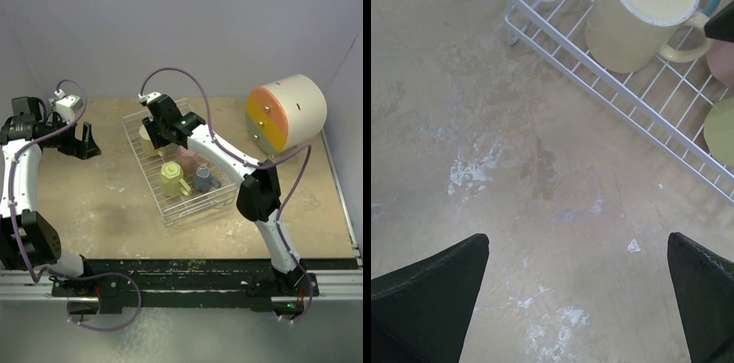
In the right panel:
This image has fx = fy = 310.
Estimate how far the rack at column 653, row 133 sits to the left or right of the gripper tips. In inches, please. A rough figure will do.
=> Estimate: 3 inches to the right.
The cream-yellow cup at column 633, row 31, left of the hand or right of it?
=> From what I can see, right.
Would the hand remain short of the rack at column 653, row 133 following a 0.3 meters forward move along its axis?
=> no
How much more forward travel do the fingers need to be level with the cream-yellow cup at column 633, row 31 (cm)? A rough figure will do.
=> Around 19 centimeters forward.
